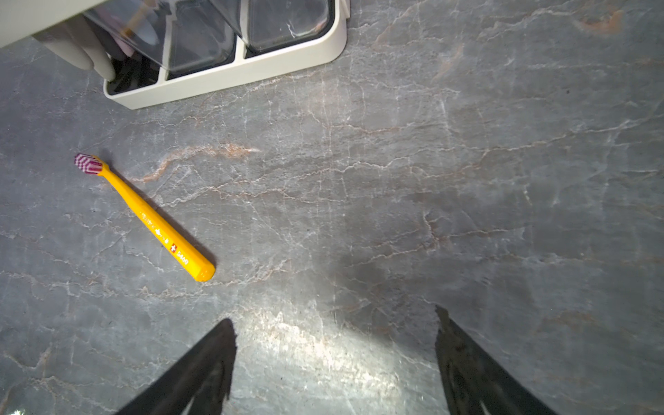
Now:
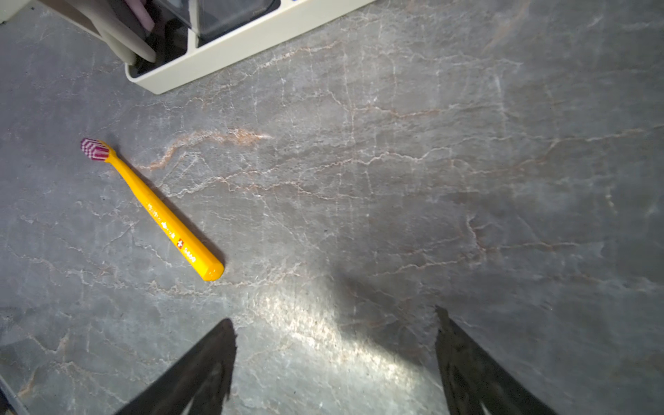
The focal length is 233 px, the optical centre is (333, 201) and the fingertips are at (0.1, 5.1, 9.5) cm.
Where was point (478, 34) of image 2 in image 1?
[426, 69]
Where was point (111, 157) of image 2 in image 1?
[104, 171]
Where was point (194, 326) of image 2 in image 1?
[185, 327]
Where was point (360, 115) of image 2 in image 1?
[336, 131]
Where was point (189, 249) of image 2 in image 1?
[182, 253]
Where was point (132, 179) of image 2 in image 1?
[126, 191]
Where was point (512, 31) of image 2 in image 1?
[452, 67]
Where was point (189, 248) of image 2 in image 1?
[182, 252]
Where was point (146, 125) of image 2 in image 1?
[140, 141]
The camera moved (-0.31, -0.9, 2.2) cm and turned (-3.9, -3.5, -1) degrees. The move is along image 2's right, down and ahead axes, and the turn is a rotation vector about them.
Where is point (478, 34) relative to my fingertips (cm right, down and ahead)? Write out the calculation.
Same point in image 1: (426, 69)
Lens distortion: small
Without the rotation = (426, 69) rotated by (3.9, 3.5, 1) degrees = (450, 45)
Shift in x = 450 − 478 = -28 px
Pixels from centre = 450 − 333 = 117 px
Depth = (focal length × move right − pixels from centre × move ahead) ÷ shift = (233 × (-0.31) − 117 × 2.2) ÷ (-28) = (-72.23 − 257.4) ÷ (-28) = -329.63 ÷ (-28) = 11.8 cm
Right of the camera ≈ 7.3 cm
Down from the camera ≈ -7.9 cm
Offset = (right, down, depth) − fingertips = (7.3, -7.9, 11.8) − (0.1, 5.1, 9.5) = (7.2, -13.0, 2.3) cm
Would closing now pinch that exact spot? no
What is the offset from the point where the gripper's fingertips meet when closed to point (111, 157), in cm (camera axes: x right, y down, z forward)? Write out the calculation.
Same point in image 1: (104, 171)
Lens distortion: small
Without the rotation = (104, 171) rotated by (3.9, 3.5, 1) degrees = (129, 153)
Shift in x = 129 − 111 = 18 px
Pixels from centre = 129 − 333 = -204 px
Depth = (focal length × move right − pixels from centre × move ahead) ÷ shift = (233 × (-0.31) − (-204) × 2.2) ÷ 18 = (-72.23 − (-448.8)) ÷ 18 = 376.57 ÷ 18 = 20.9 cm
Right of the camera ≈ -20.0 cm
Down from the camera ≈ -3.7 cm
Offset = (right, down, depth) − fingertips = (-20.0, -3.7, 20.9) − (0.1, 5.1, 9.5) = (-20.1, -8.8, 11.4) cm
Would closing now pinch that exact spot? no
